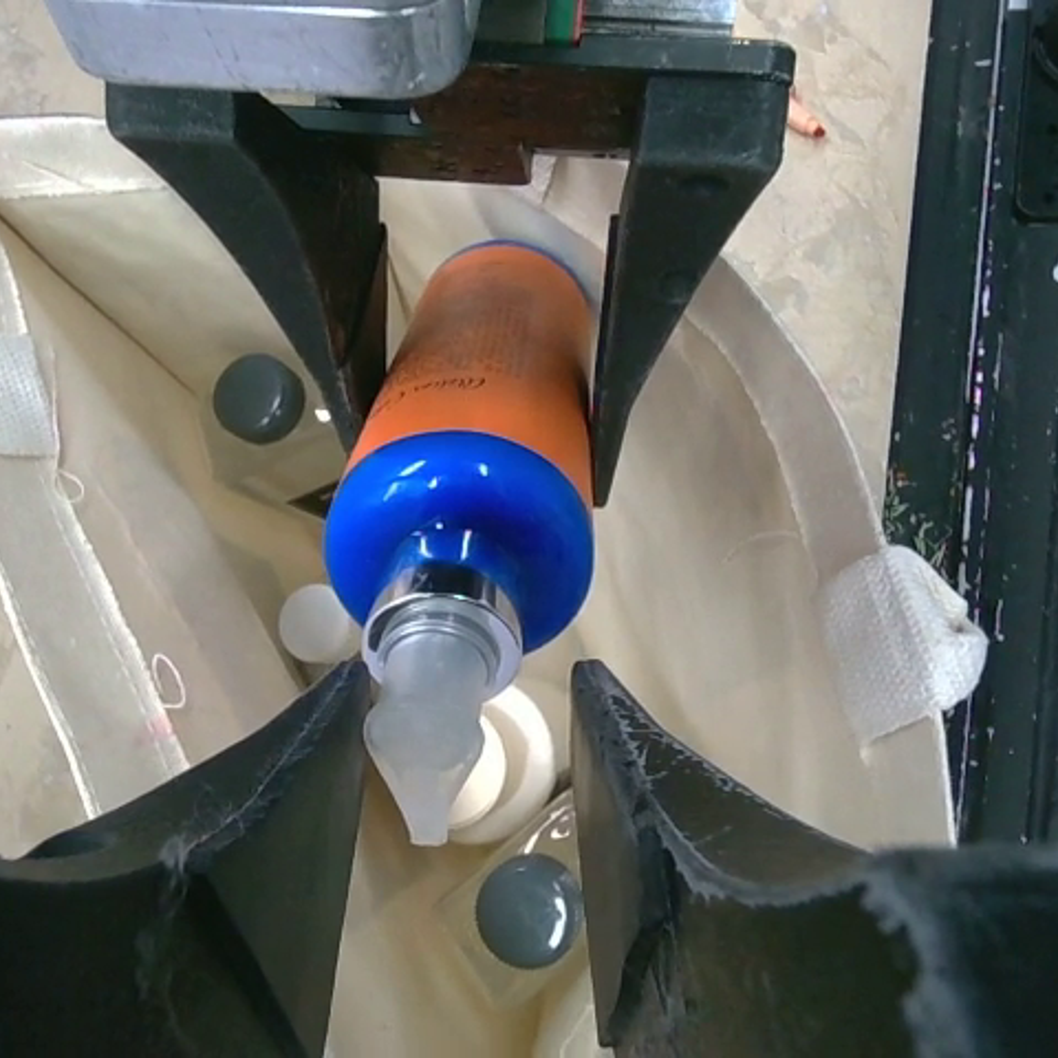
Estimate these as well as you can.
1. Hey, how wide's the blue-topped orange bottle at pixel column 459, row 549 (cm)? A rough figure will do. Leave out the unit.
5
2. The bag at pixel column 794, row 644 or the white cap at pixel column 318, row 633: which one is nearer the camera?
bag
